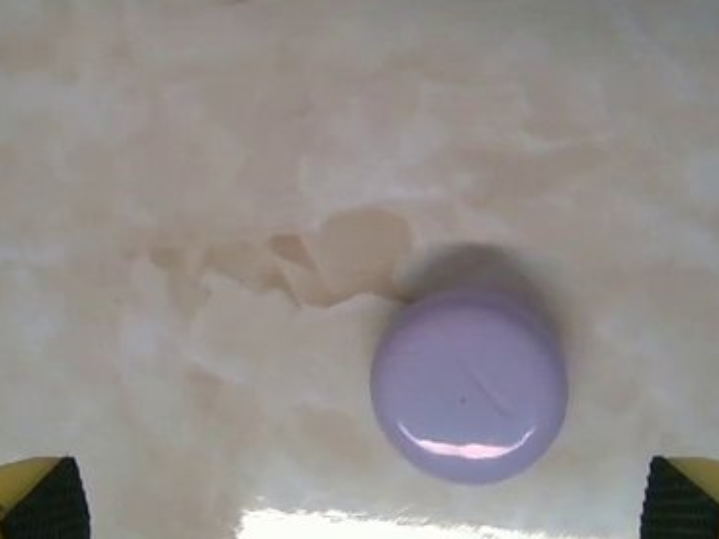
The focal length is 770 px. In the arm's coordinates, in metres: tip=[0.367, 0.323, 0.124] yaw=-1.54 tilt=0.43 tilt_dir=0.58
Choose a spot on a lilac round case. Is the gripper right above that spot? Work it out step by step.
Lilac round case: at (467, 373)
Where the gripper would land: (457, 318)
Gap right in the image: about 0.003 m
Gap up in the image: about -0.013 m
Image right, in the arm's axes = (cos(yaw), sin(yaw)) = (cos(-1.54), sin(-1.54)) = (0.031, -1.000)
Image up, in the arm's axes = (-sin(yaw), cos(yaw)) = (1.000, 0.031)
Move = gap right * image right + gap up * image up = 0.003 * (0.031, -1.000) + (-0.013) * (1.000, 0.031) = (-0.013, -0.003) m
Target = tip + move = (0.367, 0.323) + (-0.013, -0.003) = (0.354, 0.320) m
Distance to move = sqrt((-0.013)^2 + (-0.003)^2) = 0.013 m
Lined up (within 0.02 m)? 0.013 < 0.02, so yes
